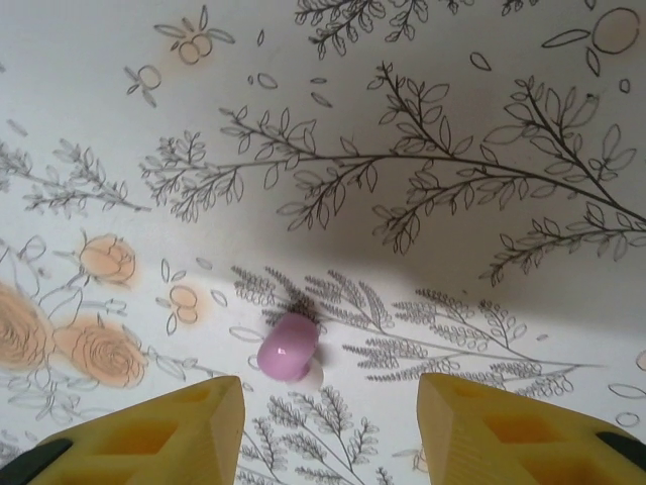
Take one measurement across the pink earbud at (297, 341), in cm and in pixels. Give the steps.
Actual size ≈ 2.0 cm
Endpoints: (285, 381), (305, 319)
Size in the image = sqrt((305 - 285)^2 + (381 - 319)^2) = 65 px
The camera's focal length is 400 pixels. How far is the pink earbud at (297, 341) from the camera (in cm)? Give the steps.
Depth = focal length * actual size / size in the image = 400 * 2.0 / 65 = 12.3 cm
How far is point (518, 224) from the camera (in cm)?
10.2
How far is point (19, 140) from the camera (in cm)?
11.1
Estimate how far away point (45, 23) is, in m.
0.10
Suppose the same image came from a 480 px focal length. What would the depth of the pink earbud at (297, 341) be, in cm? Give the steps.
Depth = focal length * actual size / size in the image = 480 * 2.0 / 65 = 14.8 cm
